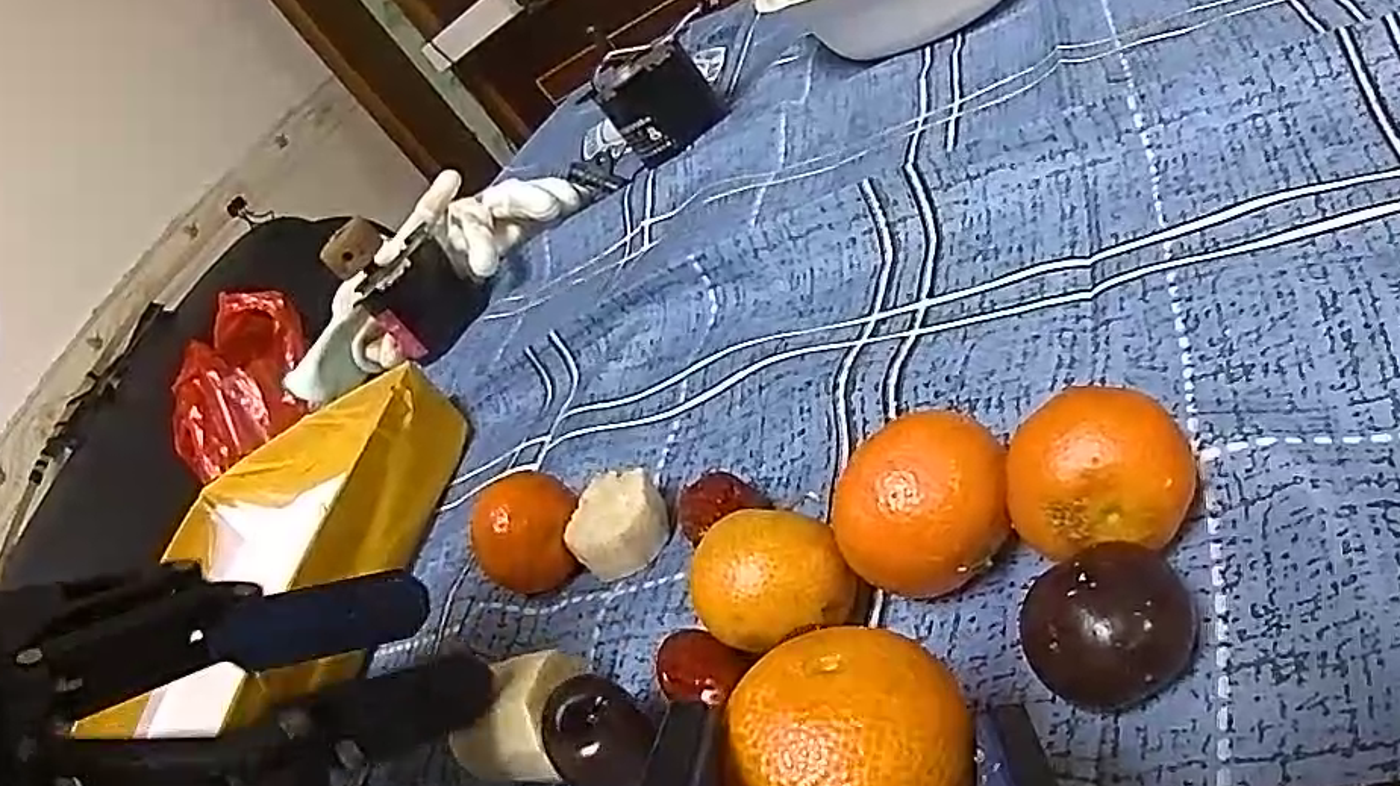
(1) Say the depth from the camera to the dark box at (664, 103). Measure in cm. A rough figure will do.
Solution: Maybe 46 centimetres.
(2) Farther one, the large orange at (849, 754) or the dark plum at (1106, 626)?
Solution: Probably the dark plum.
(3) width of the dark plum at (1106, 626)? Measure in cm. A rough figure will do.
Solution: Something like 3 centimetres.
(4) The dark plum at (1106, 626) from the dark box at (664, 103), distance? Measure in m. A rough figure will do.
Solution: 0.42 metres or so.
